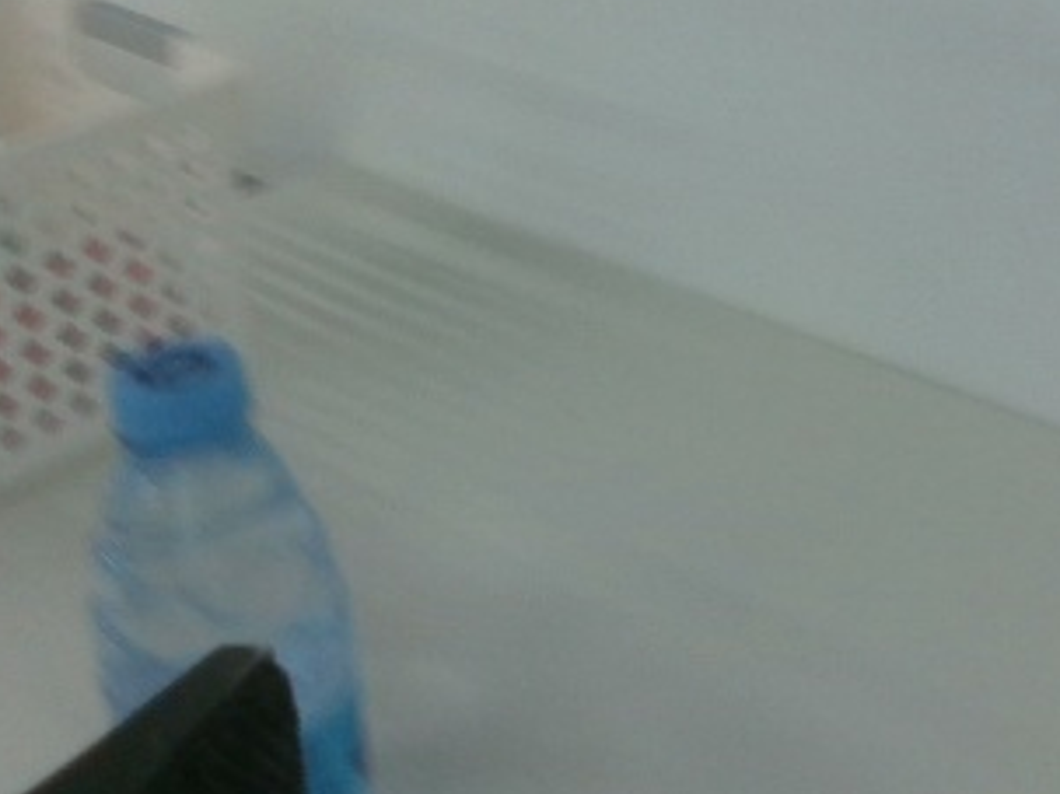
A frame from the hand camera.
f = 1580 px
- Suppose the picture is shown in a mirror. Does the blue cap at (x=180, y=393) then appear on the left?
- no
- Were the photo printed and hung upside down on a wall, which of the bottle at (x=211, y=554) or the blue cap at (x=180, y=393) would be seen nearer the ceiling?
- the bottle
